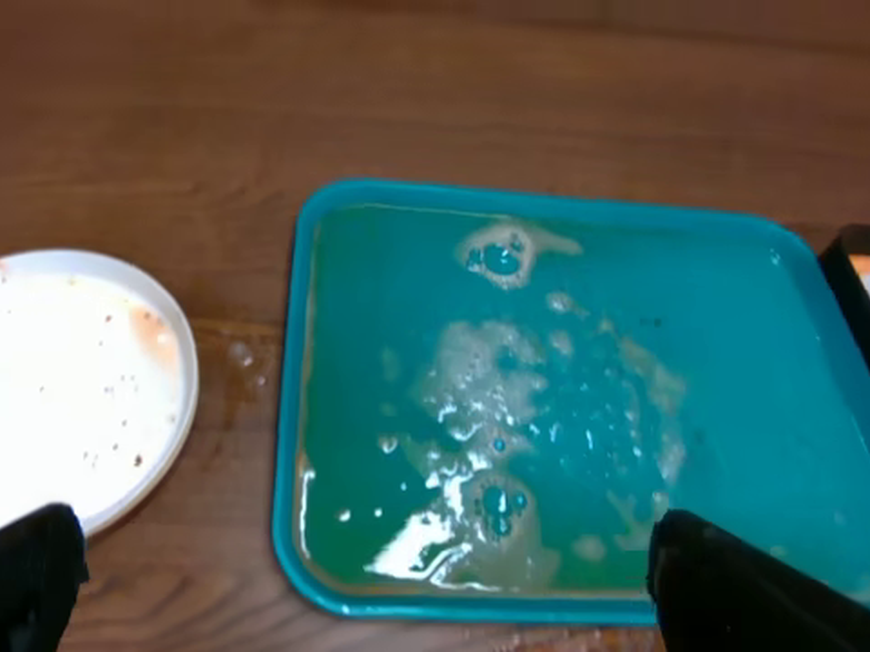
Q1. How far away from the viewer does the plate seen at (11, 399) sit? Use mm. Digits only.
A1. 347

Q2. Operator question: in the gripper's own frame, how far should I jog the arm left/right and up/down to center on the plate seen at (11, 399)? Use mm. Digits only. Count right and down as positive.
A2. (-211, 118)

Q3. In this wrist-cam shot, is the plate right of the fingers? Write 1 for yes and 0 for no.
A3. 0

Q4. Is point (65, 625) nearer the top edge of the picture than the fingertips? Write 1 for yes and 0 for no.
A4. 0

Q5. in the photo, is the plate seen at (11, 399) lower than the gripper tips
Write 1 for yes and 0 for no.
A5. 0

